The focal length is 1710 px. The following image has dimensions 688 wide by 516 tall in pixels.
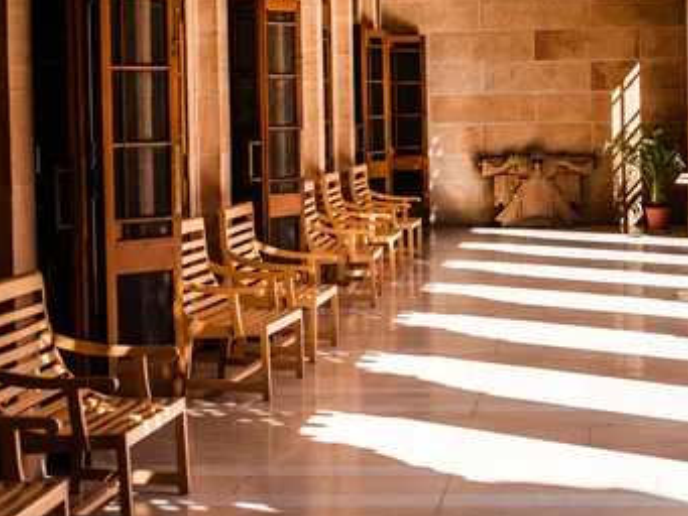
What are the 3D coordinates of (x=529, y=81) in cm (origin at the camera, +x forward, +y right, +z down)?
(2269, 246, -234)

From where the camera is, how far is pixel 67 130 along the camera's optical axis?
8325 mm

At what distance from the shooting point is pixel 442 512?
6.78 meters

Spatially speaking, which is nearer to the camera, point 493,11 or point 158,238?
point 158,238

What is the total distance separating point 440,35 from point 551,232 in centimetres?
308

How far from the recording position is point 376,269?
51.9 feet

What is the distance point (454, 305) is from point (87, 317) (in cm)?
605

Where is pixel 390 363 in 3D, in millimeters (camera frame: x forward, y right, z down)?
(10941, 297, 679)

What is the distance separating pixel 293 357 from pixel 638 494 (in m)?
4.38

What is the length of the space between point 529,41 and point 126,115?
569 inches

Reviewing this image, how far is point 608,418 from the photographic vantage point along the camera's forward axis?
8925mm

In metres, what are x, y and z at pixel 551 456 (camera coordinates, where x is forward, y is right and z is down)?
(7.92, 0.96, 0.92)

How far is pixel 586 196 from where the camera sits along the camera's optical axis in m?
22.8

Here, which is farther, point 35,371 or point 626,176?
point 626,176

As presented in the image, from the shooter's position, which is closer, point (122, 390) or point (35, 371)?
point (35, 371)

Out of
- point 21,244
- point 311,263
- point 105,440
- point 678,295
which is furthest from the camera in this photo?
point 678,295

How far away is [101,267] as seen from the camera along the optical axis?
8709mm

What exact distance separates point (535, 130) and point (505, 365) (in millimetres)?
12207

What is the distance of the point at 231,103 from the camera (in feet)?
41.6

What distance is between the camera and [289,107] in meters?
13.0

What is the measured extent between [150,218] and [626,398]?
2836 millimetres

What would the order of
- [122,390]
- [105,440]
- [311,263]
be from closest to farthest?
1. [105,440]
2. [122,390]
3. [311,263]

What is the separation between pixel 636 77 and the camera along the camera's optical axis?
2254 centimetres
